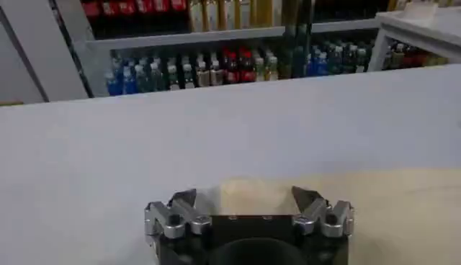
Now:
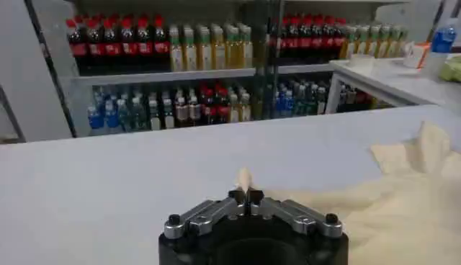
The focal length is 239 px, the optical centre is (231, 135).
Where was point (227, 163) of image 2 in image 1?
[254, 130]
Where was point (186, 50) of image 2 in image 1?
[206, 7]
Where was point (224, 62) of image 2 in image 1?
[249, 20]
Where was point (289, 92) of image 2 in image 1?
[323, 55]
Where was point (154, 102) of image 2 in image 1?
[173, 68]
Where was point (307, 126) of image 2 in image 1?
[356, 86]
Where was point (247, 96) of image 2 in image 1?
[274, 59]
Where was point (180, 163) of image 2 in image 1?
[194, 129]
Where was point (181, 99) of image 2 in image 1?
[202, 64]
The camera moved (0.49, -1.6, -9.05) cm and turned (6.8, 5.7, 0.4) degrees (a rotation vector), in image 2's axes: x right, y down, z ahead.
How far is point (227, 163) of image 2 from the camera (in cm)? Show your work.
Match in image 1: (254, 130)
Lens distortion: small
With the camera's turn undone = (254, 130) rotated by (-6.8, -5.7, -0.4) degrees = (230, 158)
Parallax in y = 158 - 163 = -5 px, too small to triangulate
Estimated depth ~ 40.8 cm
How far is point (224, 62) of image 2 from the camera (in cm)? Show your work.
Match in image 1: (249, 20)
Lens distortion: small
With the camera's turn undone = (249, 20) rotated by (-6.8, -5.7, -0.4) degrees = (224, 53)
Parallax in y = 53 - 62 = -9 px, too small to triangulate
Estimated depth ~ 122.1 cm
